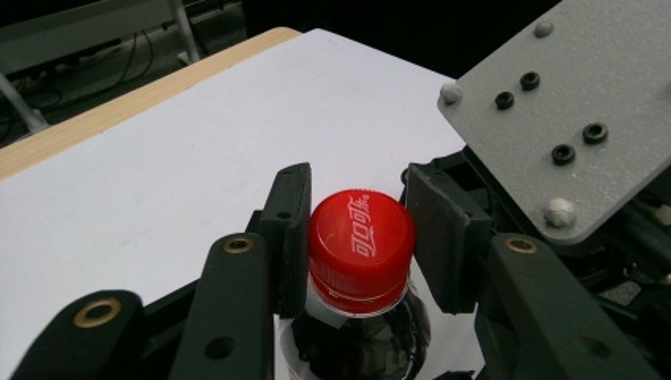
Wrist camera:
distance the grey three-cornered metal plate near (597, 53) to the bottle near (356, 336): 10.2cm
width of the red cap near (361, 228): 2.8cm
